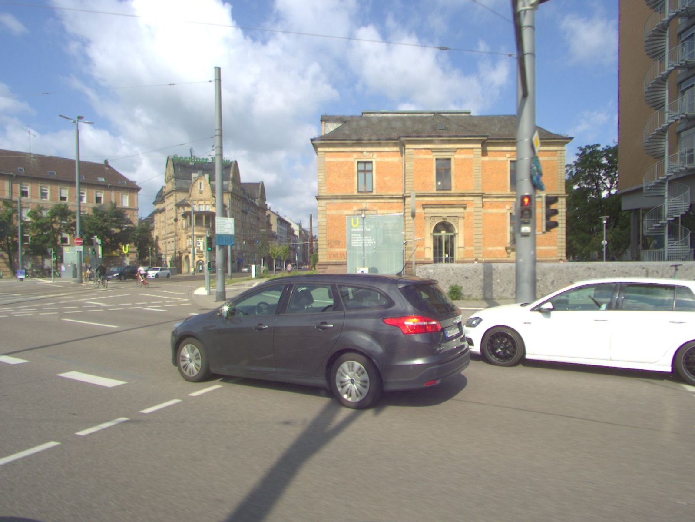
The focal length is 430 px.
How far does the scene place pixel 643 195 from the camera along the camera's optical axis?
1232 inches

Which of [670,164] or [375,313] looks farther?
[670,164]

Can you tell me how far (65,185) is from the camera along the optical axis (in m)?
75.6

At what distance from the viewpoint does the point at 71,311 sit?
52.9 feet

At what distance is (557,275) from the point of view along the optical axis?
651 inches

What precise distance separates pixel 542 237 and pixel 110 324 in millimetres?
31279

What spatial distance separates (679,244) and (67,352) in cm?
3998

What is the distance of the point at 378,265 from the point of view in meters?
25.4

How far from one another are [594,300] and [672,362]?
1336 mm

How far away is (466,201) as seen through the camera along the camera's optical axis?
33.4 metres

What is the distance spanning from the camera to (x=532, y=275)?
54.8 ft

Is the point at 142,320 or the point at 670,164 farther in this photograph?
the point at 670,164

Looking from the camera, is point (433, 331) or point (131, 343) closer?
point (433, 331)

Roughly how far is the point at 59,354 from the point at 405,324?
699 cm

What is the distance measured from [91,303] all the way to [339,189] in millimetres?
20033

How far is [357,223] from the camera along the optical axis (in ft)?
84.1

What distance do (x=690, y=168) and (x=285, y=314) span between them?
35249 millimetres

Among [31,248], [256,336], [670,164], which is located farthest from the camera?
[31,248]

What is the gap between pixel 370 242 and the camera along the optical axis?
83.7 ft

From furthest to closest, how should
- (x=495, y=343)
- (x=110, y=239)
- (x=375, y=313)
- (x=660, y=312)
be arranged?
(x=110, y=239)
(x=495, y=343)
(x=660, y=312)
(x=375, y=313)

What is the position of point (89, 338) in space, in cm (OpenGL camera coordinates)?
(-598, -174, -1017)

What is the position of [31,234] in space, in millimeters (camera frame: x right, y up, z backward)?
(-51369, 4111, -72246)

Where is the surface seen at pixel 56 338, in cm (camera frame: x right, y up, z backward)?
(-674, -173, -1022)
